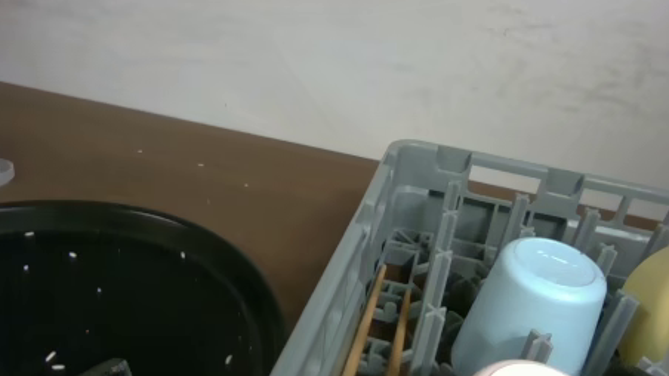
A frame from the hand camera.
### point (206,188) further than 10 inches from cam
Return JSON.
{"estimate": true}

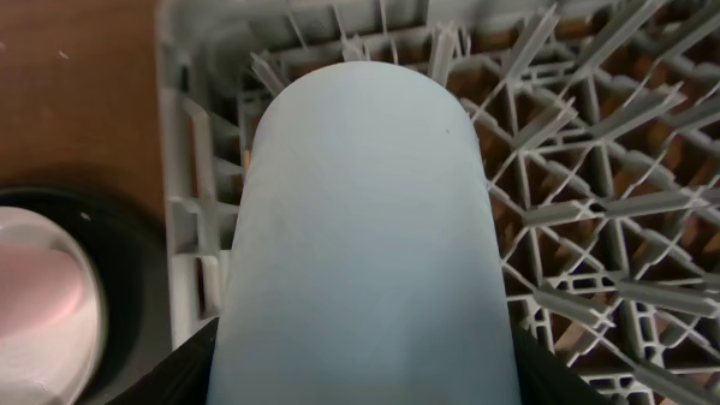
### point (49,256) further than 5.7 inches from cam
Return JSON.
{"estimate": true}

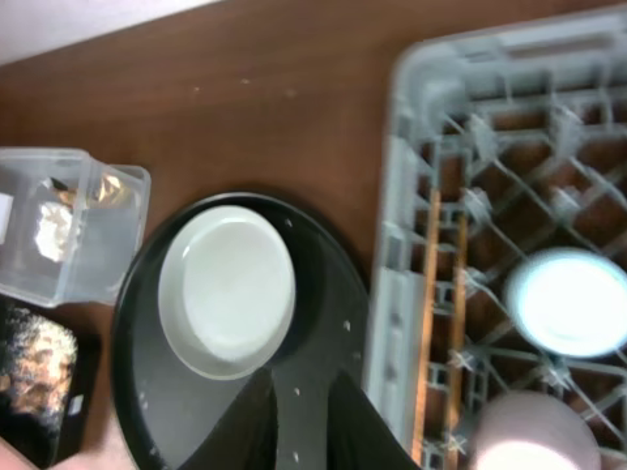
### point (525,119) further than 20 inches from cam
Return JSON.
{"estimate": false}

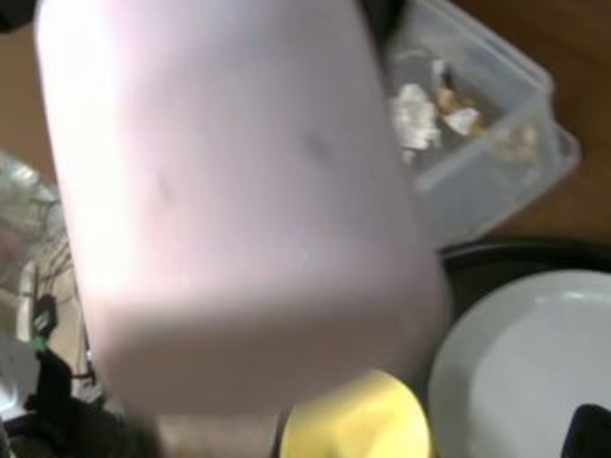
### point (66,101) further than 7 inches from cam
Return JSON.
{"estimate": false}

